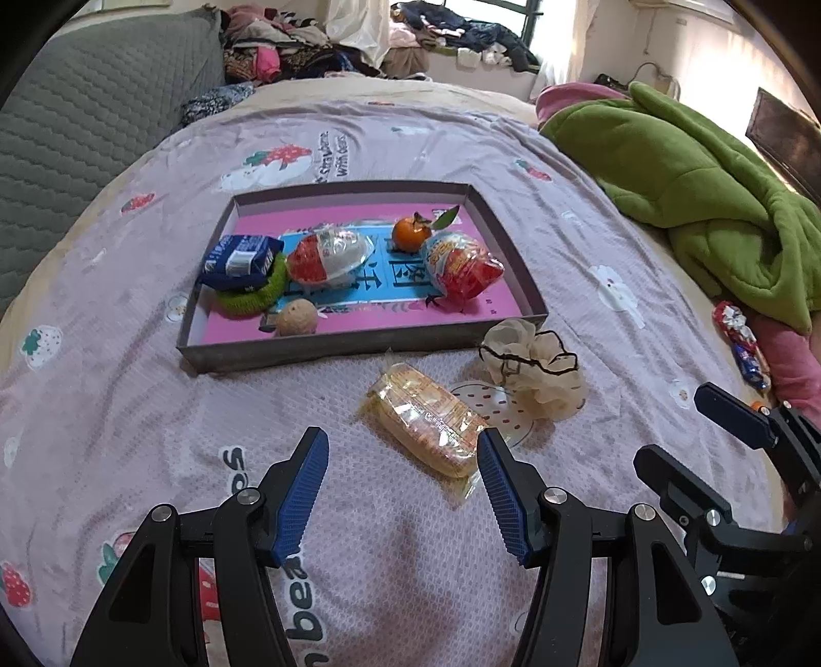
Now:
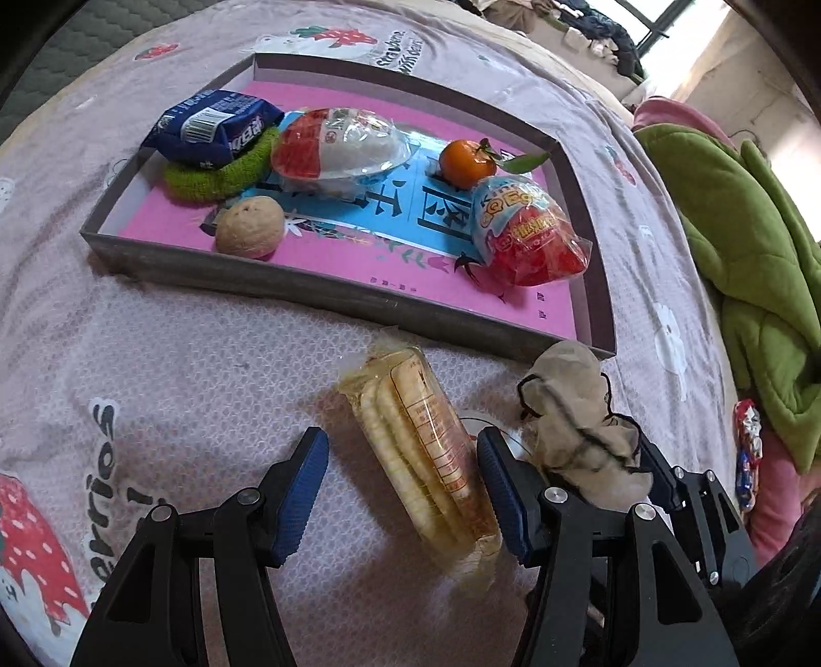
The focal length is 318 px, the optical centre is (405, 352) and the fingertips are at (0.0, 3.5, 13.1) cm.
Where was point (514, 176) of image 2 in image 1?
[441, 232]
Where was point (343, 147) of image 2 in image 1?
[335, 257]
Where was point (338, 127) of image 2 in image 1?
[328, 245]
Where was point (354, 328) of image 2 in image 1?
[378, 358]
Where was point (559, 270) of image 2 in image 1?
[486, 280]
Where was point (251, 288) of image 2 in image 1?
[310, 354]
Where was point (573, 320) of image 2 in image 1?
[517, 305]
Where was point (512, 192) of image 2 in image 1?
[441, 245]
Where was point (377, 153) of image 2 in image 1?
[355, 253]
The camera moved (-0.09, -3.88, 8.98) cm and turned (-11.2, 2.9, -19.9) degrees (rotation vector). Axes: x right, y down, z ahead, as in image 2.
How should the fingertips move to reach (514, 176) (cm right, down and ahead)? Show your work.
Match in image 1: (441, 232)
Lens distortion: too large to triangulate
Estimated depth ≈ 15.5 cm
Right of the camera ≈ 6.3 cm
Down from the camera ≈ -10.1 cm
From the fingertips = (right, down, depth) - fingertips = (6.3, -10.1, 15.5) - (0.0, 3.5, 13.1) = (6.3, -13.6, 2.4) cm
Is that point where the fingertips would close? no
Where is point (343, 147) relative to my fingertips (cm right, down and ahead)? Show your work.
Match in image 1: (335, 257)
Lens distortion: too large to triangulate
Estimated depth ≈ 12.3 cm
Right of the camera ≈ -2.9 cm
Down from the camera ≈ -9.5 cm
From the fingertips = (right, down, depth) - fingertips = (-2.9, -9.5, 12.3) - (0.0, 3.5, 13.1) = (-2.9, -13.0, -0.8) cm
Is that point where the fingertips would close? no
